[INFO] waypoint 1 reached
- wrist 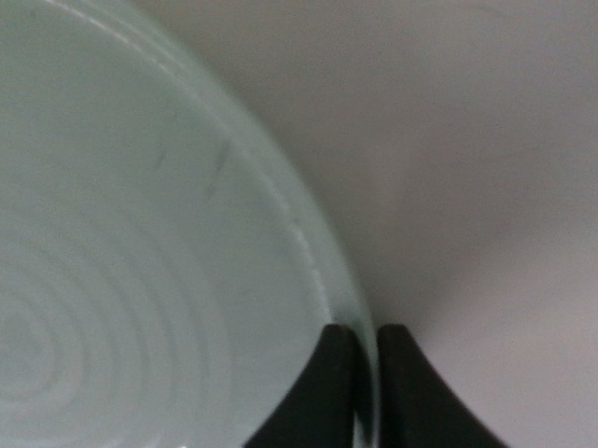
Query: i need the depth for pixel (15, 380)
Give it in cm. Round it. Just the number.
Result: 14
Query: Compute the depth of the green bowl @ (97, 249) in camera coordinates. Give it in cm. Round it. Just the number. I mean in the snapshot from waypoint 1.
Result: 12
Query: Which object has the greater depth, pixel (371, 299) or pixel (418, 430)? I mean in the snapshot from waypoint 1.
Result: pixel (371, 299)
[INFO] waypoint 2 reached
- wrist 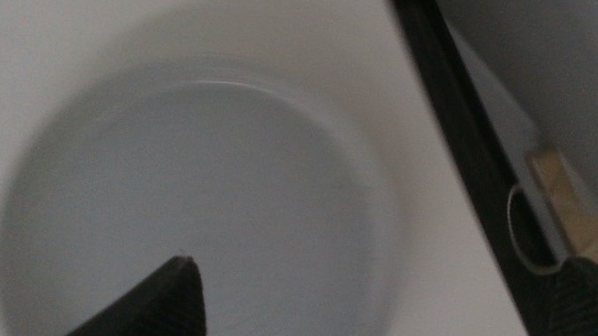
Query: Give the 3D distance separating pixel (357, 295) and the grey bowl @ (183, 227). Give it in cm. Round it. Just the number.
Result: 9
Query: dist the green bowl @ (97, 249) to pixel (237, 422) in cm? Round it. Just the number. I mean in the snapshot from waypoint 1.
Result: 5
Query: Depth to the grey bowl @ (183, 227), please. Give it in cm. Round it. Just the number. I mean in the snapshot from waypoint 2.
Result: 29
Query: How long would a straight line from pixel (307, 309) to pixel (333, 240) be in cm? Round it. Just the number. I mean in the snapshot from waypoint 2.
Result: 4
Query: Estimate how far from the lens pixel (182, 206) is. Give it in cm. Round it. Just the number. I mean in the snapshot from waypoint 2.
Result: 29
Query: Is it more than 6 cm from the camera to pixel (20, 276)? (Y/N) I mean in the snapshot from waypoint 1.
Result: Y.
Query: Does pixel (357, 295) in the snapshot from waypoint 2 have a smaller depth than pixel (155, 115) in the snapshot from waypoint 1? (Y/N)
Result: N.
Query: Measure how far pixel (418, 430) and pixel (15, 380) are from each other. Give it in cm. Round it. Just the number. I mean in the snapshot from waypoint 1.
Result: 10
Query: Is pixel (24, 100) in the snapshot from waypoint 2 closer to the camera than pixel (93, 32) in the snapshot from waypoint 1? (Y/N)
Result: N.
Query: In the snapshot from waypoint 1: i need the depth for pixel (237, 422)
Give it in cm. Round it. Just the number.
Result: 13
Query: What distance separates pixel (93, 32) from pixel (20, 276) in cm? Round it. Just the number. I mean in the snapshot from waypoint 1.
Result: 6
